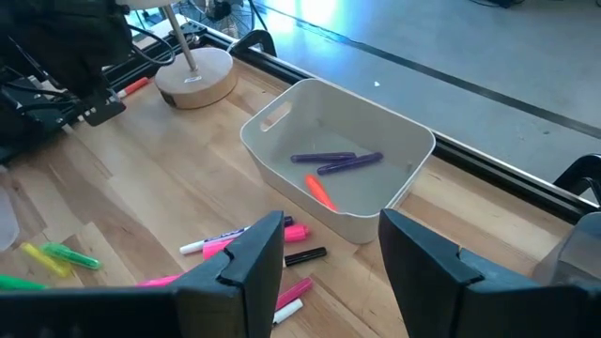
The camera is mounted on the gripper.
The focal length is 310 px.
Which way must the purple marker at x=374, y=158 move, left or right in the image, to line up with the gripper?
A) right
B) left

B) left

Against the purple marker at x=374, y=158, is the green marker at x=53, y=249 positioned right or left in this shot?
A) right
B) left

B) left

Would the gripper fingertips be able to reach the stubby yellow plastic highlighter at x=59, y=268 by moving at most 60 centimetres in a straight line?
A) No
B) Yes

B) Yes

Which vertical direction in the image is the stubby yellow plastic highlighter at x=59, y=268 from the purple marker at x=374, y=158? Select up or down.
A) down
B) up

A) down

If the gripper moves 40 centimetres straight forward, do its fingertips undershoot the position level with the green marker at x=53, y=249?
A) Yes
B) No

B) No

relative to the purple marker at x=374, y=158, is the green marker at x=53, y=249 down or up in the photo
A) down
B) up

A) down

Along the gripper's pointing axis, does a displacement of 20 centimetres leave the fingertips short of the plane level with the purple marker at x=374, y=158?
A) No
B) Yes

B) Yes

